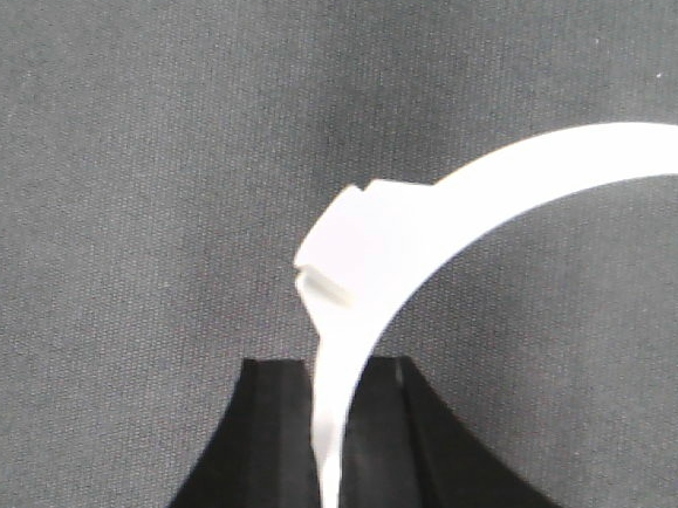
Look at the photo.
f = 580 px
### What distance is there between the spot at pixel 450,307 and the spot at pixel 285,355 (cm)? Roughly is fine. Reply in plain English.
The real-world distance between the spot at pixel 450,307 and the spot at pixel 285,355 is approximately 7 cm.

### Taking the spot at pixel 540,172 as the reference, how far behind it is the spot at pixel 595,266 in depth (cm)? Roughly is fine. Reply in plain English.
Depth-wise, the spot at pixel 595,266 exceeds the spot at pixel 540,172 by 15 cm.

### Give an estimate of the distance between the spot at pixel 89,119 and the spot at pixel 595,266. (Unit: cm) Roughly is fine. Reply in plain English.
The distance separating the spot at pixel 89,119 and the spot at pixel 595,266 is roughly 23 cm.

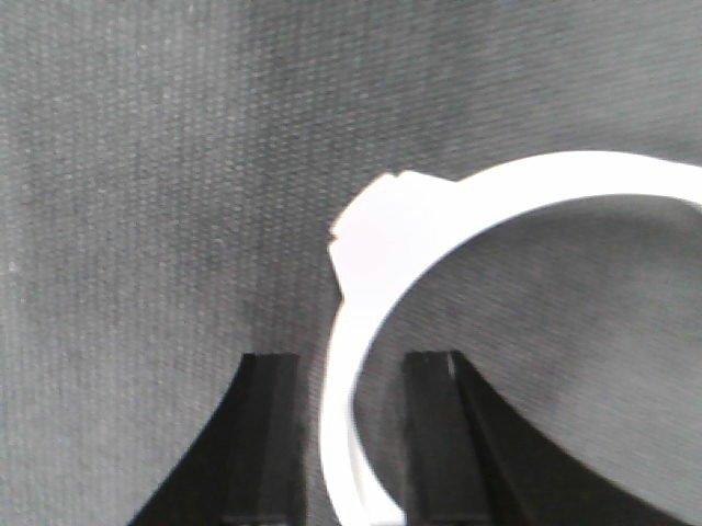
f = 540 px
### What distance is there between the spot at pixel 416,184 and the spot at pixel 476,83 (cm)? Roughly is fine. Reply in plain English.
The real-world distance between the spot at pixel 416,184 and the spot at pixel 476,83 is approximately 3 cm.

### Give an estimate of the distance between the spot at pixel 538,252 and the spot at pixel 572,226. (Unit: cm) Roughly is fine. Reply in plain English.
The distance separating the spot at pixel 538,252 and the spot at pixel 572,226 is roughly 1 cm.

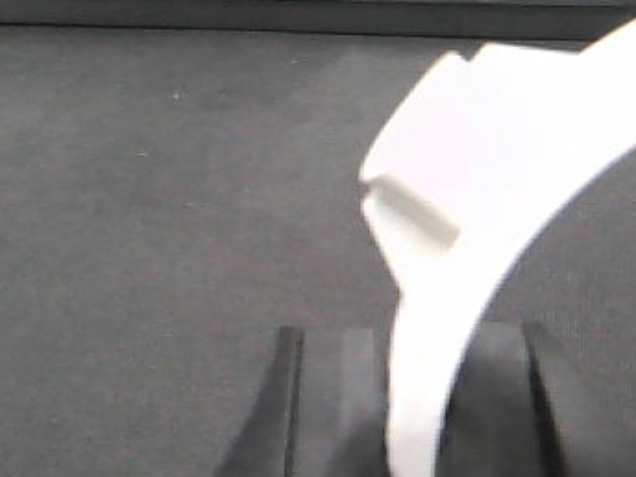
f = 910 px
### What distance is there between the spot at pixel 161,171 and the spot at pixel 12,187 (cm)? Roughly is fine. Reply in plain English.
The real-world distance between the spot at pixel 161,171 and the spot at pixel 12,187 is approximately 12 cm.

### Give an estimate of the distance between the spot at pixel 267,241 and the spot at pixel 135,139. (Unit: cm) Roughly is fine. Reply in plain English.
The distance separating the spot at pixel 267,241 and the spot at pixel 135,139 is roughly 22 cm.

